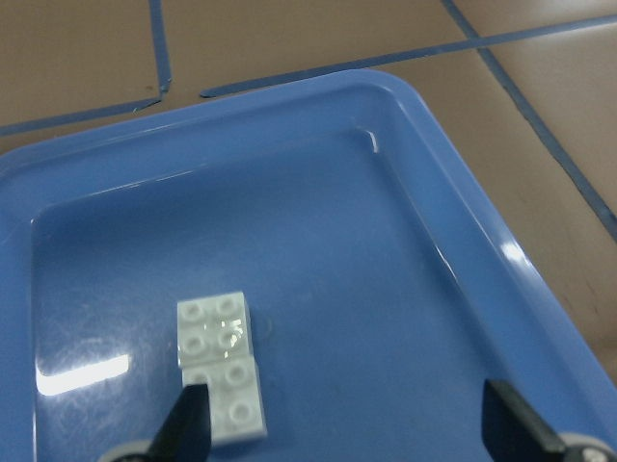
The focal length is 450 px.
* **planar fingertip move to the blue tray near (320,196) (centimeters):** left 0.6 / up 6.9
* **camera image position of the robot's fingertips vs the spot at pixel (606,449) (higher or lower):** higher
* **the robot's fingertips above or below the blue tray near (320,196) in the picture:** below
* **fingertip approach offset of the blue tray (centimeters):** 11.8
